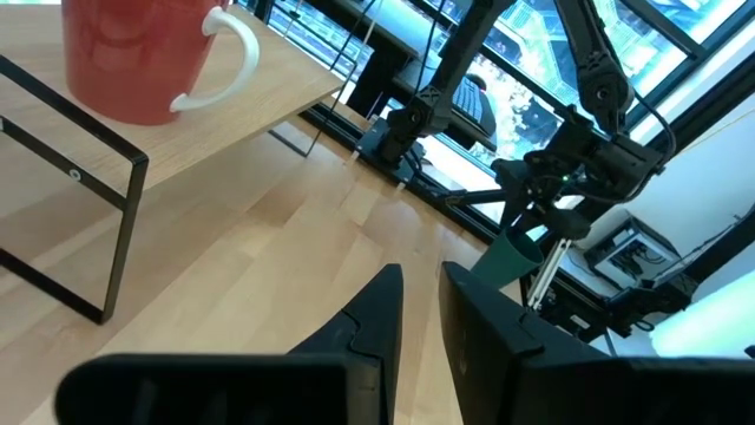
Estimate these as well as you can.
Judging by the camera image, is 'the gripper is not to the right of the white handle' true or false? False.
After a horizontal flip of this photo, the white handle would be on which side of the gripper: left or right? Right.
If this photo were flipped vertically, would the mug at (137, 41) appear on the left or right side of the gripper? Left.
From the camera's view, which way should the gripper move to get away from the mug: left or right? Right.
